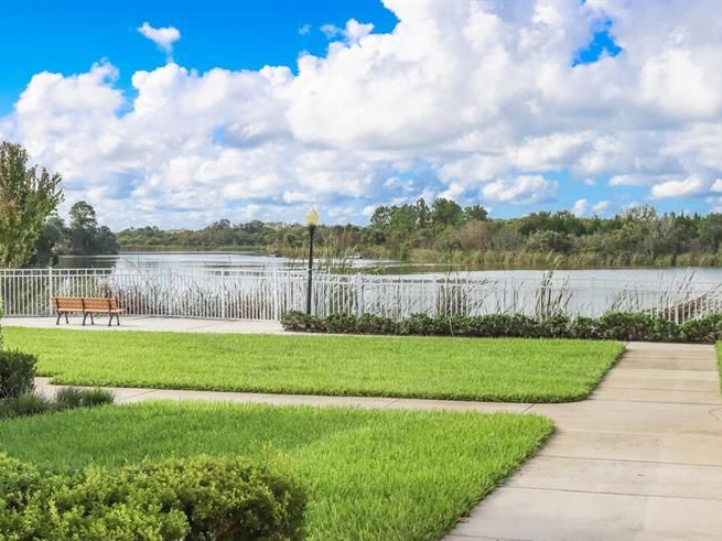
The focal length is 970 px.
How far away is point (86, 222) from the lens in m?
52.5

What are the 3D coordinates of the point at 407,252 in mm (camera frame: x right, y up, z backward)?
(1495, 568, -31240)

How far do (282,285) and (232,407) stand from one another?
1223cm

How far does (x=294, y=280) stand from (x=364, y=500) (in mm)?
15662

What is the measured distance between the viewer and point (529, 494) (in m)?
6.13

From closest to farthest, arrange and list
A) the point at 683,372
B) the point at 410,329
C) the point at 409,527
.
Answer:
1. the point at 409,527
2. the point at 683,372
3. the point at 410,329

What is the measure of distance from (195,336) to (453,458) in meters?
11.2

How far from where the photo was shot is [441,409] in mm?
9368

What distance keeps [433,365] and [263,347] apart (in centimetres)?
354

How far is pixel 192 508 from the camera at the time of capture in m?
3.76

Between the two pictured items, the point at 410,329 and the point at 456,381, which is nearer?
the point at 456,381

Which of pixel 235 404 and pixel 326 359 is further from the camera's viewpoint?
pixel 326 359

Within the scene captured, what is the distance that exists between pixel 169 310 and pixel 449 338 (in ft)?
29.1

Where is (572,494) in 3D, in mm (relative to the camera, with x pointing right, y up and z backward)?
(1343, -1420, -6128)

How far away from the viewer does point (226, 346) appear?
15661 mm

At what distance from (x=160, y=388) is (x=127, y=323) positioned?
10718 millimetres

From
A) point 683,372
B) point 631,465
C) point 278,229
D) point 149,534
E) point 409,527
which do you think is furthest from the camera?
point 278,229

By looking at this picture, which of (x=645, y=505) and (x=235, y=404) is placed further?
(x=235, y=404)

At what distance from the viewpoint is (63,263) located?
152 ft

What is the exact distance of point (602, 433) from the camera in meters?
8.27

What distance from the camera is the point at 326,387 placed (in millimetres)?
10831

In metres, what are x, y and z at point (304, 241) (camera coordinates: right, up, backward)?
(-1.47, 0.75, -25.45)

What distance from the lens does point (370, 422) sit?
852cm
